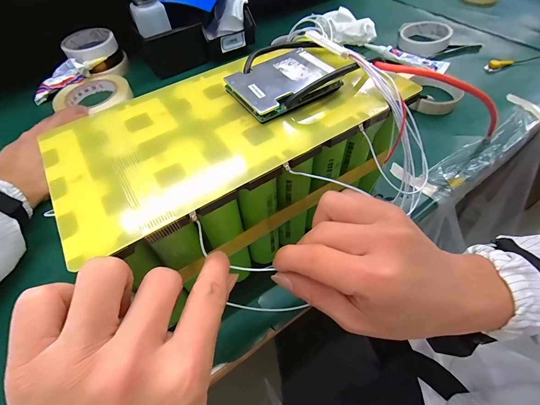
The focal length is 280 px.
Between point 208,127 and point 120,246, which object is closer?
point 120,246

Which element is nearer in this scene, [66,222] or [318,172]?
[66,222]

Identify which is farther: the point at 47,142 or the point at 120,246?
the point at 47,142

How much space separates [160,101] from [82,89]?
1.209 ft

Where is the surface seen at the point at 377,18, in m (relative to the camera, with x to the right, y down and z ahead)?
(0.276, -0.472, 0.712)

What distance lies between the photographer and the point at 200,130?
8.22 inches

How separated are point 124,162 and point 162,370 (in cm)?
13.6

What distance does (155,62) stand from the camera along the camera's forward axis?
50.5cm

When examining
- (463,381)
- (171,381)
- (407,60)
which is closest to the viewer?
(171,381)

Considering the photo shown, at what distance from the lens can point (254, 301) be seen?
0.271m

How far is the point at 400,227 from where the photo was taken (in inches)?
6.39

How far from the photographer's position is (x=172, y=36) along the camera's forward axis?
0.508 meters

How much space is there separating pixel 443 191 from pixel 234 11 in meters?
0.477

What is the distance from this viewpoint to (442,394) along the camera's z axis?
32.9cm

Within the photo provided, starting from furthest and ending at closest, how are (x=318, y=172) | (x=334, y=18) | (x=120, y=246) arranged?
(x=334, y=18) → (x=318, y=172) → (x=120, y=246)

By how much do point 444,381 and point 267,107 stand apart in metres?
0.385

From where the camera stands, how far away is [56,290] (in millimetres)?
125

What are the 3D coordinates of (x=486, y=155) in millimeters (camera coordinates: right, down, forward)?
(283, -61, 363)

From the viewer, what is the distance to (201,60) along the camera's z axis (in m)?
0.541

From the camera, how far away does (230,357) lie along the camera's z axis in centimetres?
24.8

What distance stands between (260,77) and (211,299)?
173mm

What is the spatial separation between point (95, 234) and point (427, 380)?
0.405 metres

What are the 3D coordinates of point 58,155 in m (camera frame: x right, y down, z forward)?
(-0.153, -0.034, 0.198)
